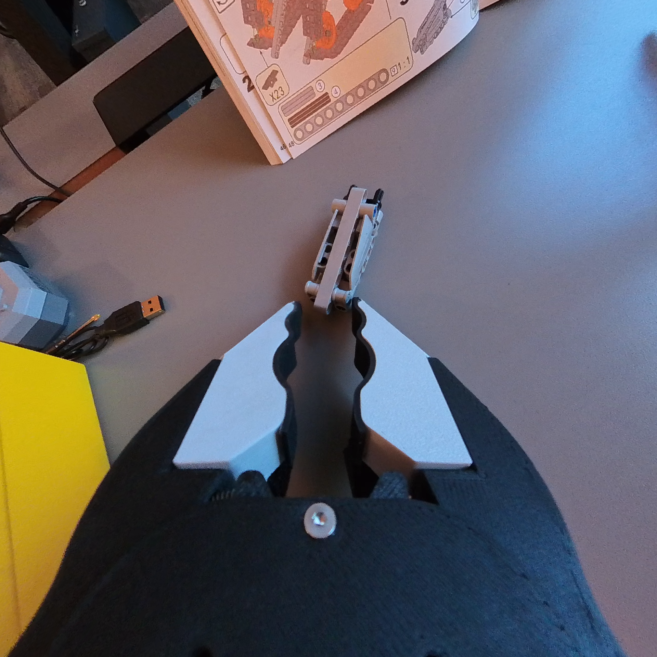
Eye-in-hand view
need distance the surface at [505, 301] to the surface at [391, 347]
8.1 centimetres.
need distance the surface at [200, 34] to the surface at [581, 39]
23.6 centimetres.
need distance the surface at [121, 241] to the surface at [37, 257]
8.4 centimetres.
